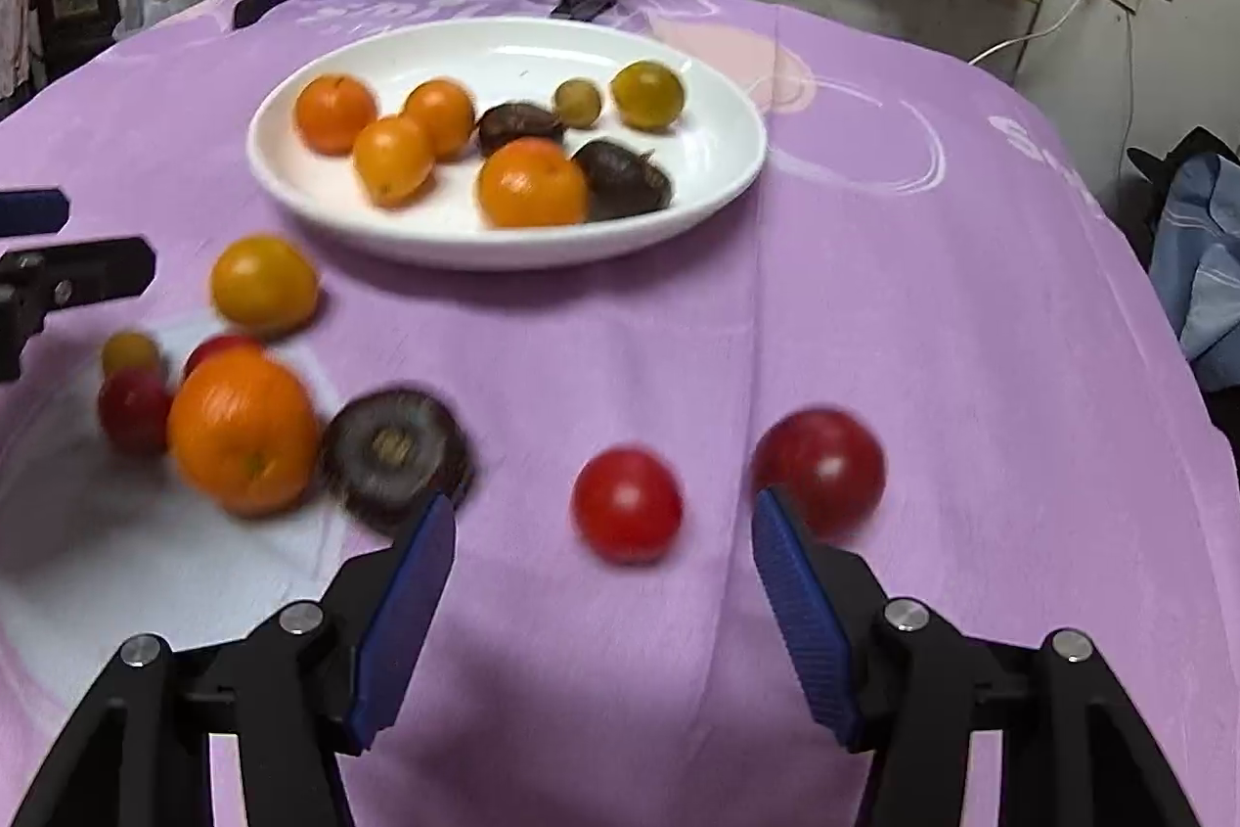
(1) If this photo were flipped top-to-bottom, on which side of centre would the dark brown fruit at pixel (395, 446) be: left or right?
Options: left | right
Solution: left
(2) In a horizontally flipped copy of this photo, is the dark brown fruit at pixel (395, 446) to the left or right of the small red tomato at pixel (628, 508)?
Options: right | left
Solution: right
